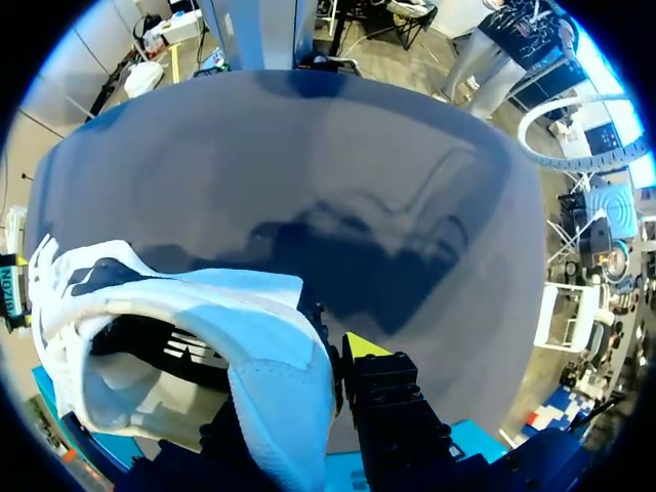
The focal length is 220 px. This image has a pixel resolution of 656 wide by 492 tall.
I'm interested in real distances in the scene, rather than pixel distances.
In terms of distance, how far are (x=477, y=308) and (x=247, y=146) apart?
430 millimetres

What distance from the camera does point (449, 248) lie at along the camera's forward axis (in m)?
0.285

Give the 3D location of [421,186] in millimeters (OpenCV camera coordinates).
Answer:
(137, -94, 282)

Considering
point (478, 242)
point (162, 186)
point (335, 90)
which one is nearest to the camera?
point (162, 186)

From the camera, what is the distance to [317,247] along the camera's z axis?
259 millimetres

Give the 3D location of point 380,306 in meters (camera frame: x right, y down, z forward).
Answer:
(0.070, 0.072, 0.267)

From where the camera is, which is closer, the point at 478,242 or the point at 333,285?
the point at 333,285

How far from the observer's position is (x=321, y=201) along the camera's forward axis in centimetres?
26.1

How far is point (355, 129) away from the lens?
0.270 metres

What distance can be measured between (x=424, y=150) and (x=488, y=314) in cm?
30.1

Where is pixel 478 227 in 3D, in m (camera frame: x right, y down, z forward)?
(0.252, -0.040, 0.296)

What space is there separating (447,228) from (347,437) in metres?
0.368

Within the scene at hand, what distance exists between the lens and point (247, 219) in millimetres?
249

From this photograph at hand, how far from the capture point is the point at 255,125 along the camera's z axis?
252 mm

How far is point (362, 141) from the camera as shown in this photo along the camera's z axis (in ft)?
0.890

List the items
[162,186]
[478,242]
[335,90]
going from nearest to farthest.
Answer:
[162,186]
[335,90]
[478,242]

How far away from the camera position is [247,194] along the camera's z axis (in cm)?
25.0

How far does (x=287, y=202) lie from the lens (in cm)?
25.6

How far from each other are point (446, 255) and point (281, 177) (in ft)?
0.831

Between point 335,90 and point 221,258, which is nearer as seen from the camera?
point 221,258

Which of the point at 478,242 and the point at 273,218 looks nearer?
the point at 273,218

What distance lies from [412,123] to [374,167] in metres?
0.118

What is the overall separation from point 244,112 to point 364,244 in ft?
0.834
